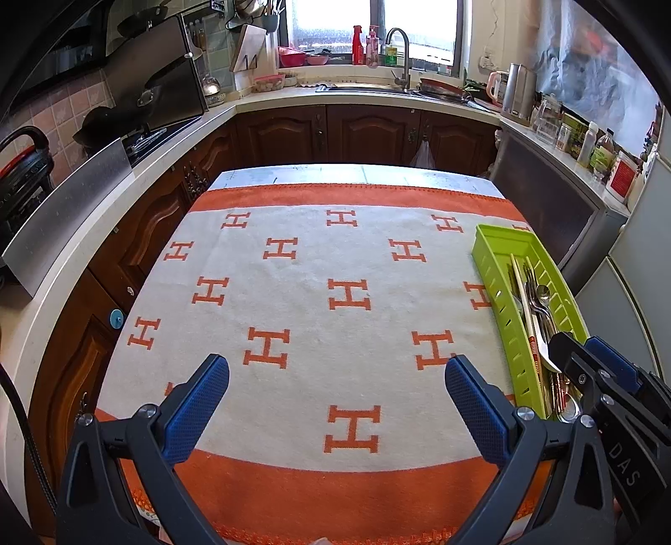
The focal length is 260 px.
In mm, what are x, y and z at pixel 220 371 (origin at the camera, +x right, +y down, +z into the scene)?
(-50, 39, 102)

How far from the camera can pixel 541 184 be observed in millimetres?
612

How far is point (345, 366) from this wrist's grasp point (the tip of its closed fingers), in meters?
0.121

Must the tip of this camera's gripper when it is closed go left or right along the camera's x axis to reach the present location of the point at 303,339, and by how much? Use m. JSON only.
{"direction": "left", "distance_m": 0.031}

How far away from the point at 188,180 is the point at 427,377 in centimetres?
70.5

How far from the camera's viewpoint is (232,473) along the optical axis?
170mm

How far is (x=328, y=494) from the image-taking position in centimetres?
16.2

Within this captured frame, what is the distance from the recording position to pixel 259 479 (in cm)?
16.9

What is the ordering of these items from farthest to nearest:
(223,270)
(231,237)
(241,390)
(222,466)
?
1. (231,237)
2. (223,270)
3. (241,390)
4. (222,466)

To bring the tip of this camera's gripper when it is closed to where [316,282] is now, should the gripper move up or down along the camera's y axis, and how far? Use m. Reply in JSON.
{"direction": "up", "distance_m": 0.037}

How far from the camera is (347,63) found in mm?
1057

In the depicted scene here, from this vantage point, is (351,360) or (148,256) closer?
(351,360)

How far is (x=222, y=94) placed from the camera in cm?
80.4

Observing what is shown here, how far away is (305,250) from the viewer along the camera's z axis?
348mm

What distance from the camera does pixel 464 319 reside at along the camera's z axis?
0.272 m

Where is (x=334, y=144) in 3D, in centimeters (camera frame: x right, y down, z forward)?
(0.4, -55.3, 91.7)

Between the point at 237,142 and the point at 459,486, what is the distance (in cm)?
115.3

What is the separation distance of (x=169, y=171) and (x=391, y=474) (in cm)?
69.1

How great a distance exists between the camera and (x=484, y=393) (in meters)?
0.076

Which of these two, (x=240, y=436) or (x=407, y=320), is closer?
(x=240, y=436)

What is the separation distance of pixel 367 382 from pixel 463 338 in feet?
0.394

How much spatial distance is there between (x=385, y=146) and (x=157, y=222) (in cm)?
85.9

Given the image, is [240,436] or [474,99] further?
[474,99]

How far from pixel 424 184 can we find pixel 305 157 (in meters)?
0.639

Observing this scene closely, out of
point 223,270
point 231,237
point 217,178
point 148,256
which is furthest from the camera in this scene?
point 217,178

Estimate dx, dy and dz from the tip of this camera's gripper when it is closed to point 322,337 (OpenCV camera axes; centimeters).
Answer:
(-1.1, 2.0, 13.2)

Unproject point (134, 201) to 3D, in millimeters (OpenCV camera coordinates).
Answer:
(-383, -159, 368)
